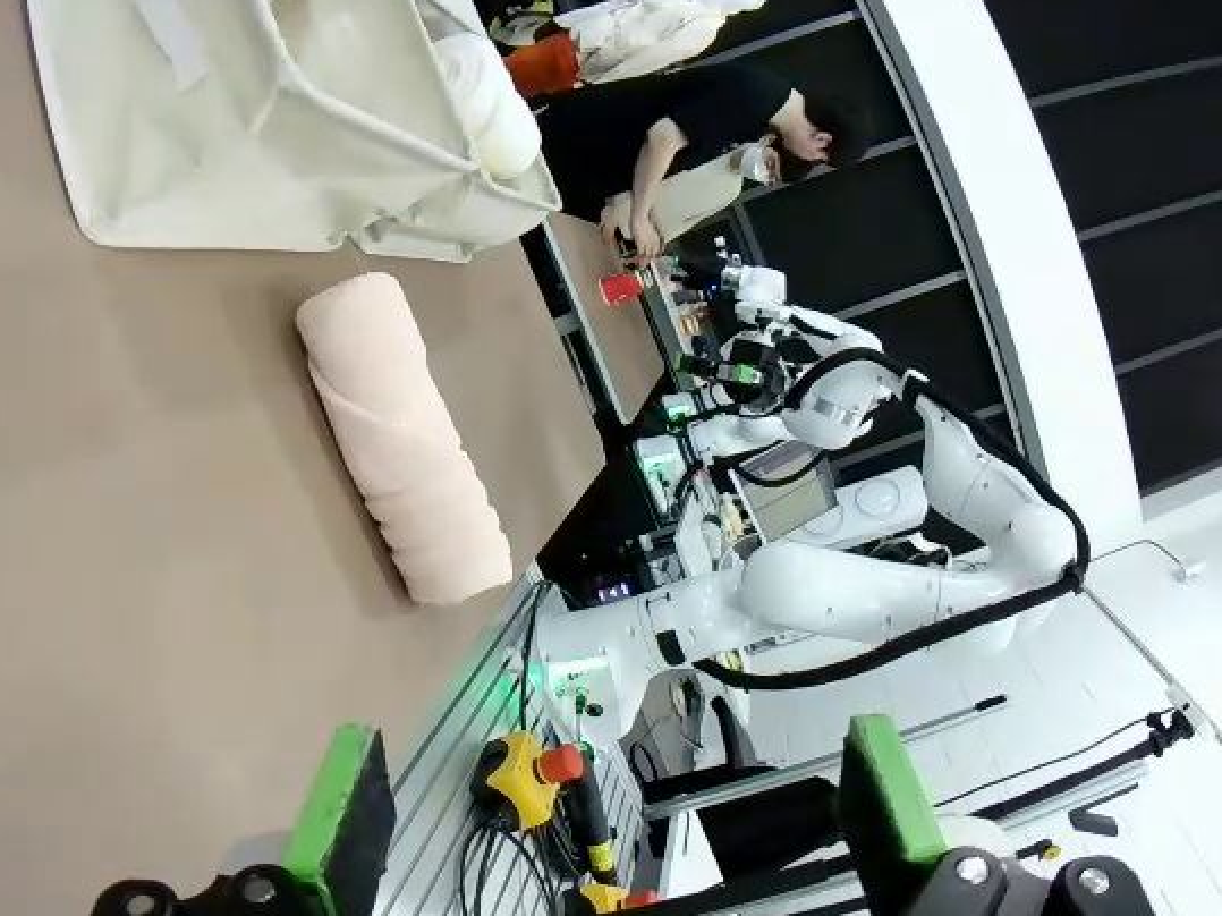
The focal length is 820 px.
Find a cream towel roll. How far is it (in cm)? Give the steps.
Location: (397, 440)
Edge pixels: (335, 285), (466, 597)
Size in the image = √((466 - 335)² + (597 - 285)²) = 338 px
Actual size ≈ 21.0 cm
Distance = focal length · actual size / size in the image = 820 · 21.0 / 338 = 50.9 cm
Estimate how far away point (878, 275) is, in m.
3.834
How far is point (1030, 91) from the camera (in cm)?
338.8
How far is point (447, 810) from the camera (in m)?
0.744
